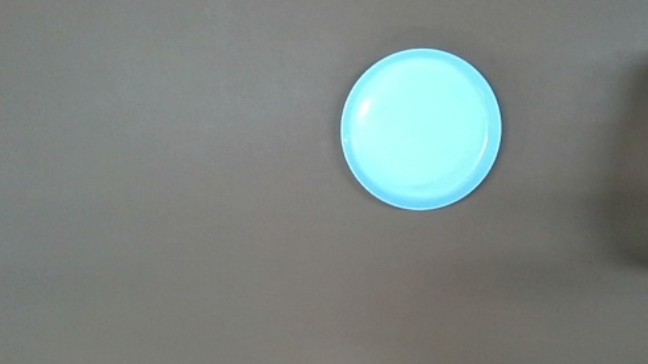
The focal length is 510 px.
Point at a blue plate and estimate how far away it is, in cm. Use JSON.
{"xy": [422, 124], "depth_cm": 60.3}
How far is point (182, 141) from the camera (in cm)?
63.2
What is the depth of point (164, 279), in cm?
66.0
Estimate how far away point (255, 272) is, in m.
0.650
